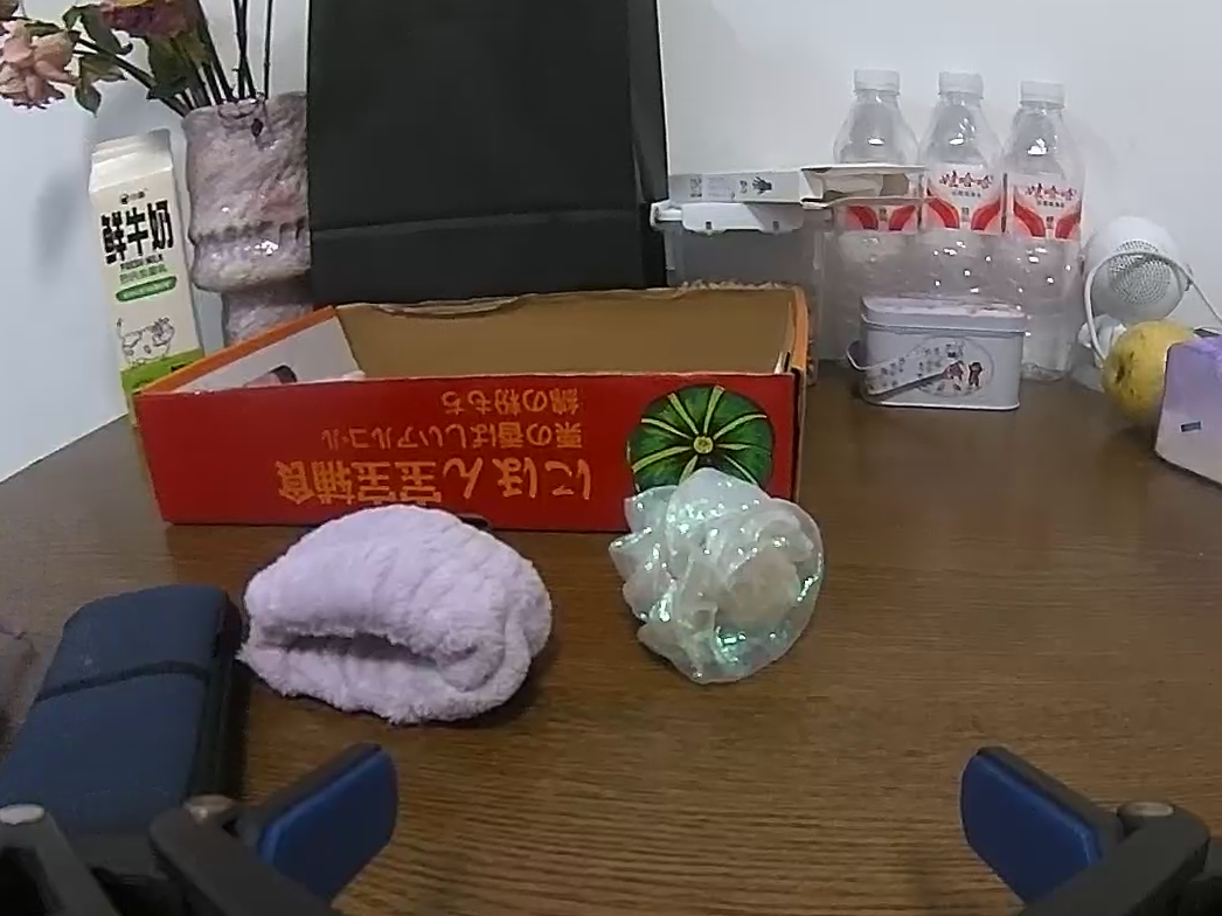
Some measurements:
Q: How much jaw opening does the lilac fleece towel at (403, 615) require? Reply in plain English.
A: The lilac fleece towel at (403, 615) is roughly 6.3 centimetres across.
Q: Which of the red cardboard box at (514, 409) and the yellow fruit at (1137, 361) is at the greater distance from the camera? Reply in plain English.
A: Of the red cardboard box at (514, 409) and the yellow fruit at (1137, 361), the one sitting further away is the yellow fruit.
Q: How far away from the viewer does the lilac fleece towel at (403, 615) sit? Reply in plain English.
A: In camera coordinates, the lilac fleece towel at (403, 615) has a depth of 22.7 centimetres.
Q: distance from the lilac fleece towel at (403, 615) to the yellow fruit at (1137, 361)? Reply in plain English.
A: The real-world distance between the lilac fleece towel at (403, 615) and the yellow fruit at (1137, 361) is approximately 44.2 centimetres.
